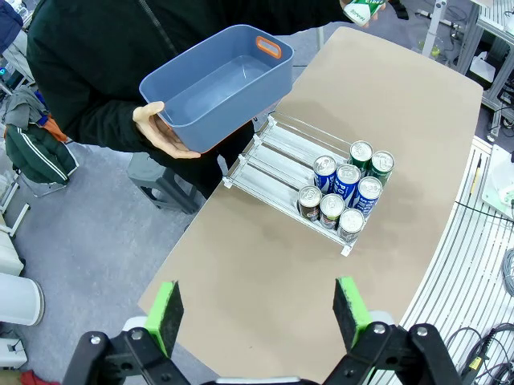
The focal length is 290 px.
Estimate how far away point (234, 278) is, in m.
0.699
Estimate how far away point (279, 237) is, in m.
0.717
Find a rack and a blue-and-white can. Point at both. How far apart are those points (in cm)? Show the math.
Rack: pixel (274, 170), depth ≈ 77.8 cm
Blue-and-white can: pixel (370, 188), depth ≈ 57.1 cm
Gap across the image ≈ 19.7 cm
Depth gap = 77.8 - 57.1 = 20.7 cm
Total distance = sqrt(gap across the image^2 + depth gap^2) = sqrt(19.7^2 + 20.7^2) = 28.6 cm
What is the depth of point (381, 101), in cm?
80.0
